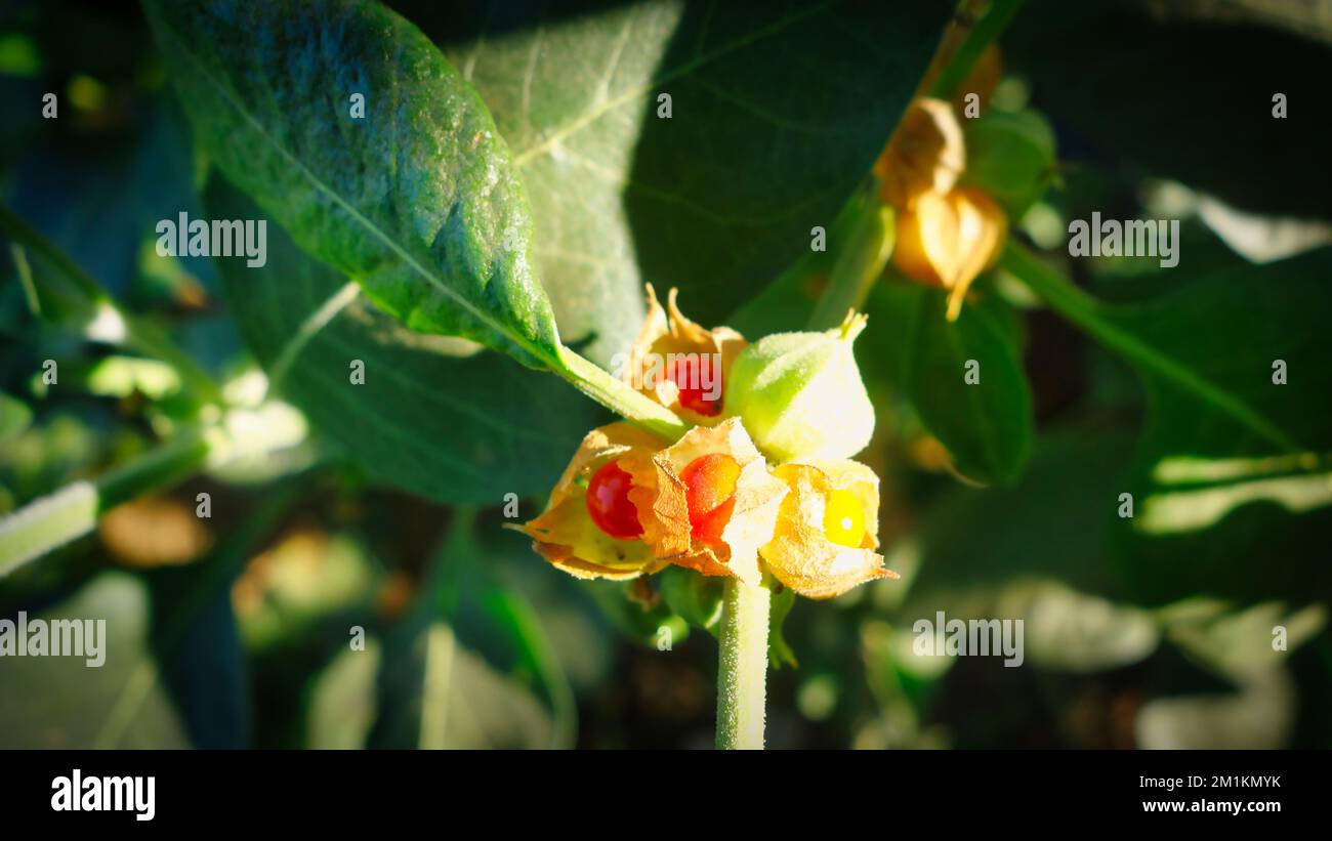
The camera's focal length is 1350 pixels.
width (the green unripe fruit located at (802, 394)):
12mm.
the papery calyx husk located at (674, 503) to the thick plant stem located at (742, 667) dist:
14mm.
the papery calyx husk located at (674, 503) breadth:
11mm.
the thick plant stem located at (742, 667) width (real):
4mm.
